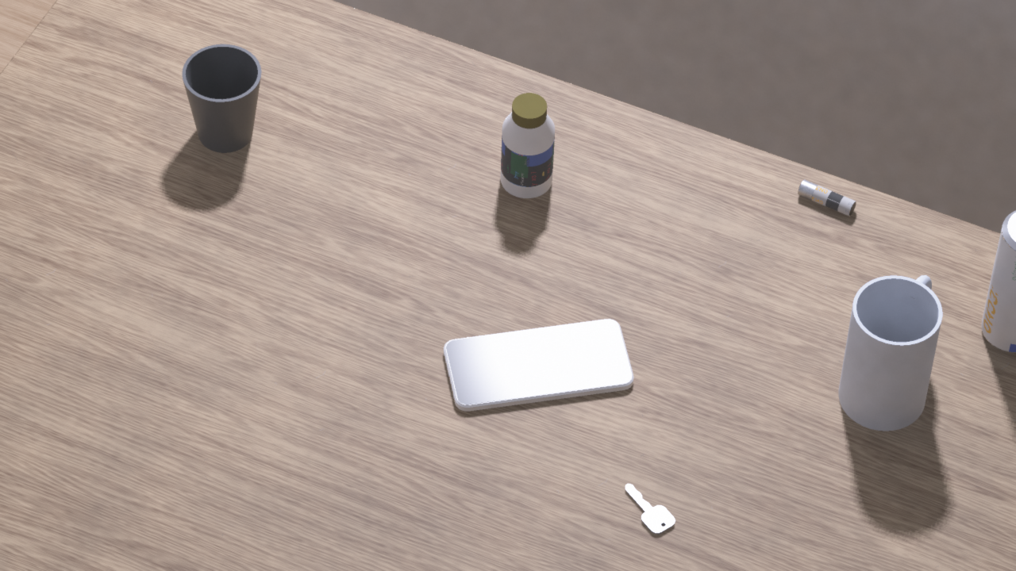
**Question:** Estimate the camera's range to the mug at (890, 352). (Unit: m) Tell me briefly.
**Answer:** From where the picture was taken, the mug at (890, 352) is about 2.66 m away.

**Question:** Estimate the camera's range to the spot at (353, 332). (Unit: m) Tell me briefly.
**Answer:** From where the picture was taken, the spot at (353, 332) is about 2.79 m away.

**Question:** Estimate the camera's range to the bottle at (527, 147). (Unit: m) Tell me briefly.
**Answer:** From where the picture was taken, the bottle at (527, 147) is about 2.84 m away.

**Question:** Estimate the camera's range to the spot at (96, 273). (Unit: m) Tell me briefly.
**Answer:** From where the picture was taken, the spot at (96, 273) is about 2.83 m away.

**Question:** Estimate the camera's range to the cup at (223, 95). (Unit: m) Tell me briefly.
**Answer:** From where the picture was taken, the cup at (223, 95) is about 2.93 m away.

